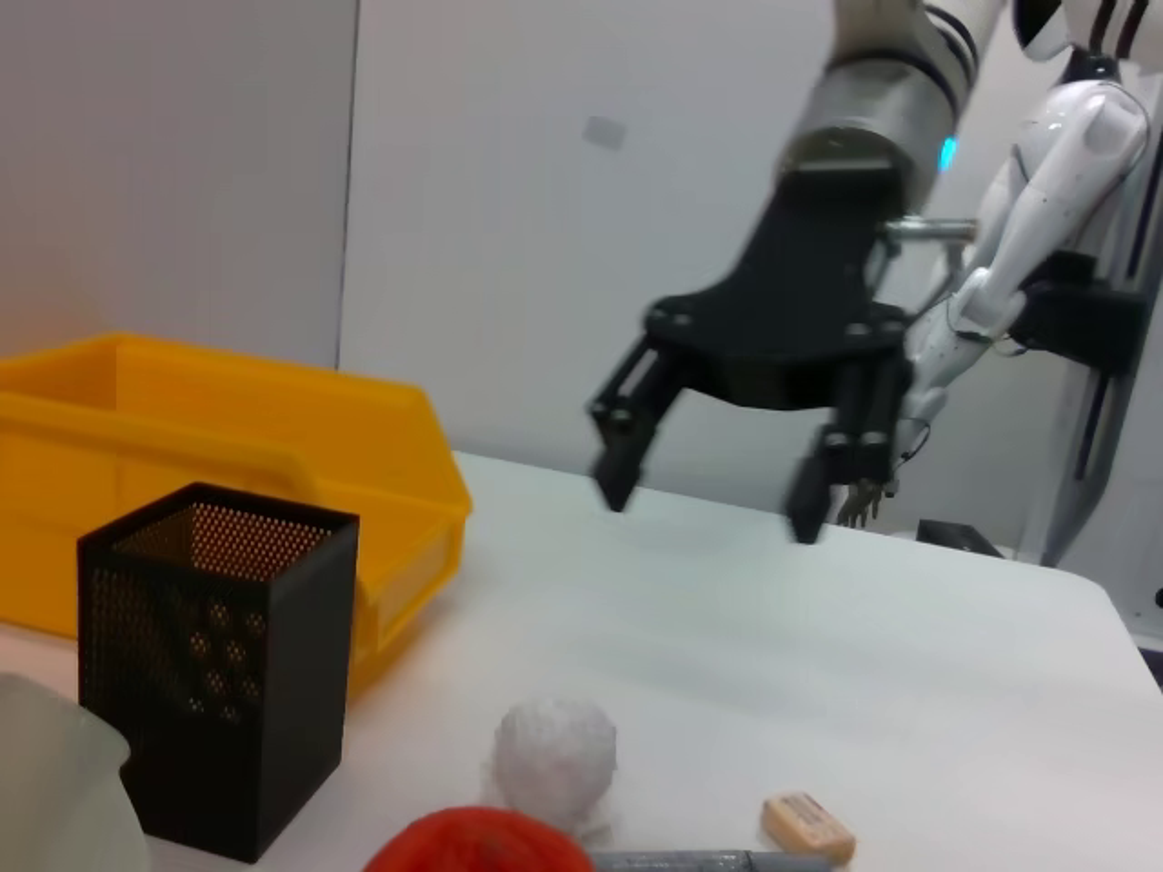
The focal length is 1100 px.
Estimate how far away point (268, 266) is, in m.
0.790
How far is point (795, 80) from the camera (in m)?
0.800
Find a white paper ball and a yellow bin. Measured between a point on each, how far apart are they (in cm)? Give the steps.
White paper ball: pixel (555, 763), depth ≈ 41.2 cm
Yellow bin: pixel (115, 422), depth ≈ 48.1 cm
Gap across the image ≈ 22.9 cm
Depth gap = 48.1 - 41.2 = 6.9 cm
Total distance = sqrt(gap across the image^2 + depth gap^2) = sqrt(22.9^2 + 6.9^2) = 23.9 cm
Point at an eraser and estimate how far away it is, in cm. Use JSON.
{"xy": [796, 822], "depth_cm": 43.5}
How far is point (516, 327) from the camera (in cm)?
89.3
